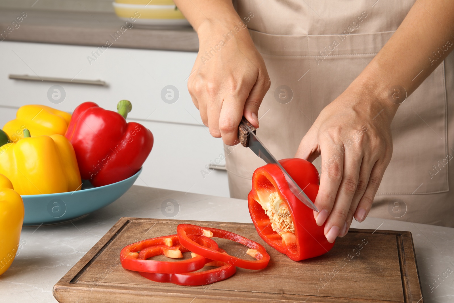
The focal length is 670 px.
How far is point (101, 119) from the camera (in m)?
0.712
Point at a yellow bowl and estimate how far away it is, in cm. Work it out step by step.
Location: (147, 11)
Edge pixels: (114, 9), (182, 14)
Size in the image = sqrt((182 - 114)**2 + (14 - 9)**2) = 68 px
Physical size ~ 12.3 cm
Distance from the camera = focal length * physical size / size in the image = 670 * 12.3 / 68 = 121.2 cm
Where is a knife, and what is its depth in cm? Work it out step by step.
Location: (269, 158)
Edge pixels: (239, 122), (316, 211)
Size in the image = sqrt((316 - 239)**2 + (211 - 122)**2) = 118 px
Physical size ~ 10.5 cm
Distance from the camera = focal length * physical size / size in the image = 670 * 10.5 / 118 = 59.6 cm
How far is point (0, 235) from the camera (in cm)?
54.0
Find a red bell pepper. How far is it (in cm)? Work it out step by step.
Location: (287, 209)
Edge pixels: (272, 164), (304, 259)
Size in the image = sqrt((304 - 272)**2 + (259 - 164)**2) = 100 px
Physical size ~ 8.7 cm
Distance from the camera = focal length * physical size / size in the image = 670 * 8.7 / 100 = 58.3 cm
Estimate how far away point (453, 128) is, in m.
0.758
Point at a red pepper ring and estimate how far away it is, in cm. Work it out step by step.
Location: (165, 248)
Edge pixels: (120, 258), (217, 249)
Size in the image = sqrt((217 - 120)**2 + (258 - 249)**2) = 97 px
Physical size ~ 8.1 cm
Distance from the camera = focal length * physical size / size in the image = 670 * 8.1 / 97 = 55.9 cm
